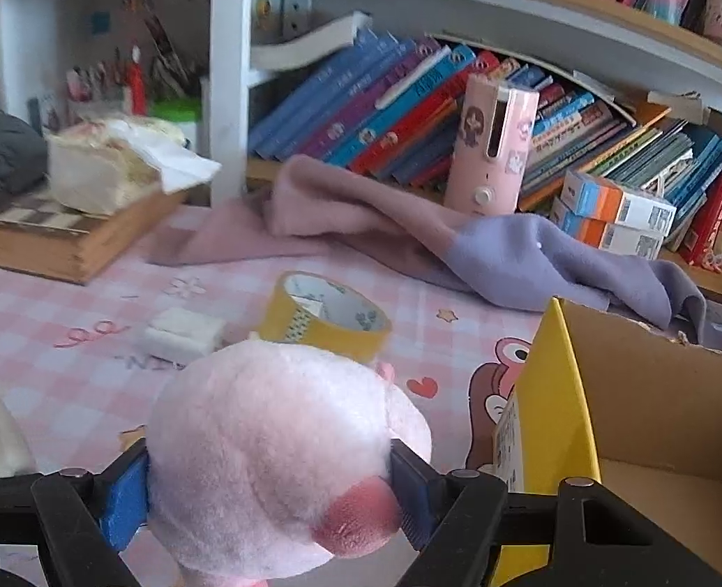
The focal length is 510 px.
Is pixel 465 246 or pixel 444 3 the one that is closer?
pixel 465 246

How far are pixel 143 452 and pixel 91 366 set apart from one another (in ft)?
0.916

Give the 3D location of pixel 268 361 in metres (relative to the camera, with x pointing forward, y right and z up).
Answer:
(0.120, -0.022, -0.016)

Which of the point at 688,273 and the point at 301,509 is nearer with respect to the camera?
the point at 301,509

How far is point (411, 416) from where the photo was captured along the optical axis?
132mm

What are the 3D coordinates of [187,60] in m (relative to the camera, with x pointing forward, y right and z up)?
(0.753, -0.265, 0.383)

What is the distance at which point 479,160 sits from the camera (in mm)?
547

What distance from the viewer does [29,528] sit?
6.9 cm

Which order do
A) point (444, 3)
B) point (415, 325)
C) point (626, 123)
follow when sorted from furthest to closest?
point (444, 3) > point (626, 123) > point (415, 325)

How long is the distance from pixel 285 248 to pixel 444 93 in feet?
0.907

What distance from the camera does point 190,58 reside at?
75.1 cm

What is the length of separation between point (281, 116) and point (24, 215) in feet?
1.114

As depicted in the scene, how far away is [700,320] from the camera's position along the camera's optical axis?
1.634ft

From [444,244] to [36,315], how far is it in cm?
37.9

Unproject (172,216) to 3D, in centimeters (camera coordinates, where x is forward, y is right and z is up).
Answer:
(58.3, -21.9, 9.3)

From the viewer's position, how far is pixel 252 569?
106 mm

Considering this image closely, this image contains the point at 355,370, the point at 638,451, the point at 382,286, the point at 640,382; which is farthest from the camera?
the point at 382,286

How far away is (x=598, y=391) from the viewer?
32.1 centimetres

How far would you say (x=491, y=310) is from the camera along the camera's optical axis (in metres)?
0.506

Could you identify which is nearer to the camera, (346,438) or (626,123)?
(346,438)

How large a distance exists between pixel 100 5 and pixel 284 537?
1.001 metres

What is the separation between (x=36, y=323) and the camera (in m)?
0.381

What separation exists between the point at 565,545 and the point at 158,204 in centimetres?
57.1
